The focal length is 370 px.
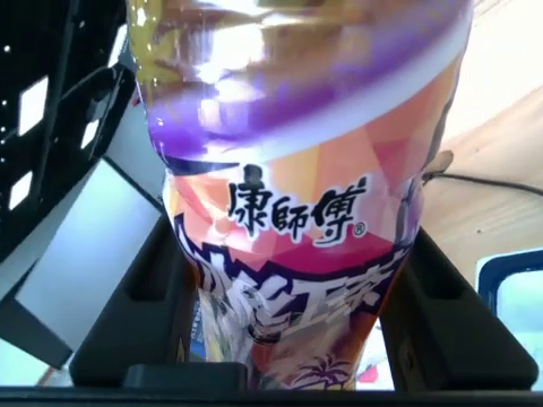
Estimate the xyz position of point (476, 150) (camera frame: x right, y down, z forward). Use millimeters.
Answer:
(255, -66, 469)

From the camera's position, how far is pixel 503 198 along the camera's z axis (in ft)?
1.248

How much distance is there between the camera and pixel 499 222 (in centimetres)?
36.5

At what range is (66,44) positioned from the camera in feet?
11.510

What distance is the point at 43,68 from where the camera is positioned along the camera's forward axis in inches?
134.77

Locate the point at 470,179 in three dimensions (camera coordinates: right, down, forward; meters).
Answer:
(0.233, -0.029, 0.442)

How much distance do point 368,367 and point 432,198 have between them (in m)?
0.230

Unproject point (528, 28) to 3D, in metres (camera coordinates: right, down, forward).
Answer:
(0.256, -0.175, 0.377)

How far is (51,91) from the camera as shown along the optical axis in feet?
12.054

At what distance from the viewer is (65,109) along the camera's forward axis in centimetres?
401.0

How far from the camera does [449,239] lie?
0.405 metres

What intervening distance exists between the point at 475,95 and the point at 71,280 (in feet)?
2.675

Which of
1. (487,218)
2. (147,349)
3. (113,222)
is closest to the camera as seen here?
(147,349)

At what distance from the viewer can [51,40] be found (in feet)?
10.904

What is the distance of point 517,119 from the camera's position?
433mm

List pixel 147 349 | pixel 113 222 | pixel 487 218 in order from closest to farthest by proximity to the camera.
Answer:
pixel 147 349
pixel 487 218
pixel 113 222

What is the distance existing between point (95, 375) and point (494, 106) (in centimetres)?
49.3

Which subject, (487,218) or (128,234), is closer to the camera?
(487,218)

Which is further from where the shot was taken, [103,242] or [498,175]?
[103,242]

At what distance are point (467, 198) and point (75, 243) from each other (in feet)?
2.230

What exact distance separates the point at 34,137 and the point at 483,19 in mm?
4444

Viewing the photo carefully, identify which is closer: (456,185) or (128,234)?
(456,185)
